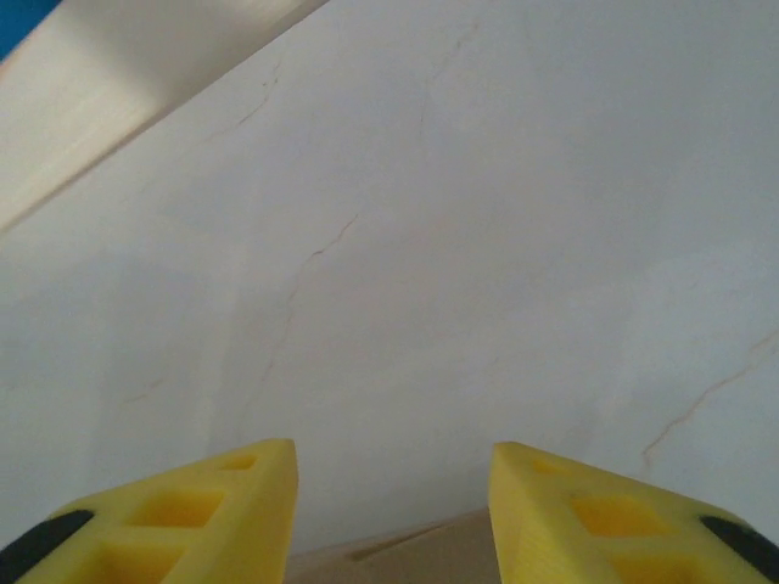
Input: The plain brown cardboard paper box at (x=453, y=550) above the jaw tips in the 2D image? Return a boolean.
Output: False.
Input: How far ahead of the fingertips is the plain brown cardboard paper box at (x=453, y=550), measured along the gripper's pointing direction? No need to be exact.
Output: 111 mm forward.
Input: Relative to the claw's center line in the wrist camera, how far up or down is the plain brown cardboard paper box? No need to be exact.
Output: Just 186 mm down.
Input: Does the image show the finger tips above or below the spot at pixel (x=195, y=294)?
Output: The finger tips appear below the spot at pixel (x=195, y=294) in the image.
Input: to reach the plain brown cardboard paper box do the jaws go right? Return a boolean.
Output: True
